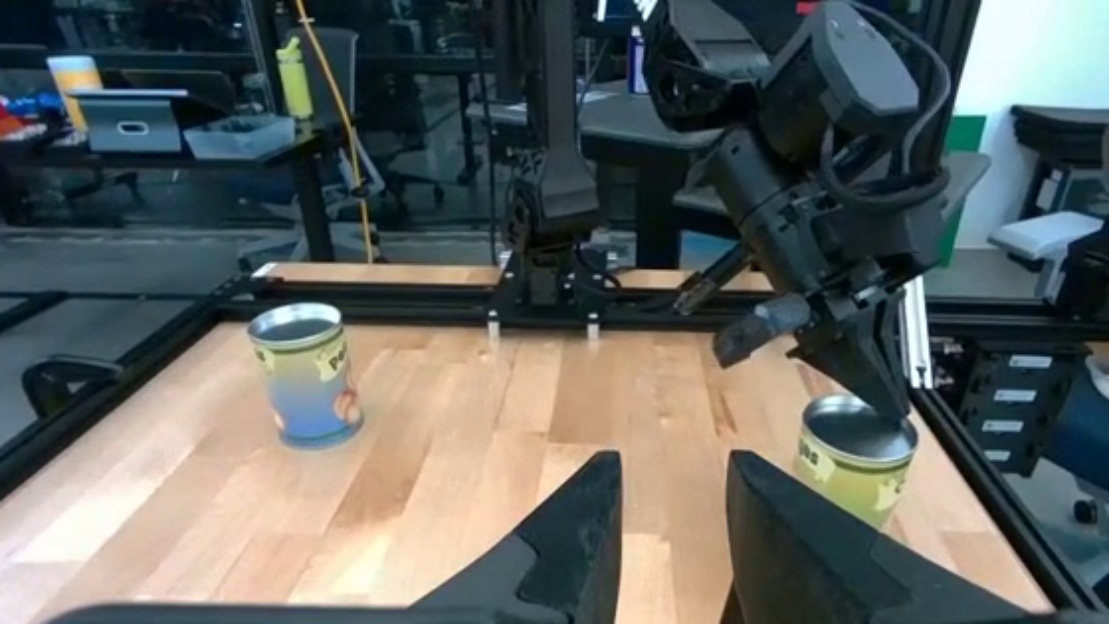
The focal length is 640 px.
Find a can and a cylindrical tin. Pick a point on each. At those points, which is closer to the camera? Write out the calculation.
Can: pixel (858, 446), depth ≈ 37.6 cm
Cylindrical tin: pixel (296, 329), depth ≈ 49.2 cm
Depths: 37.6 < 49.2
Closer: can
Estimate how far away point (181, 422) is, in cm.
54.0
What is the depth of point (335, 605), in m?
0.384
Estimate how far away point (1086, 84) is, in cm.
302.7
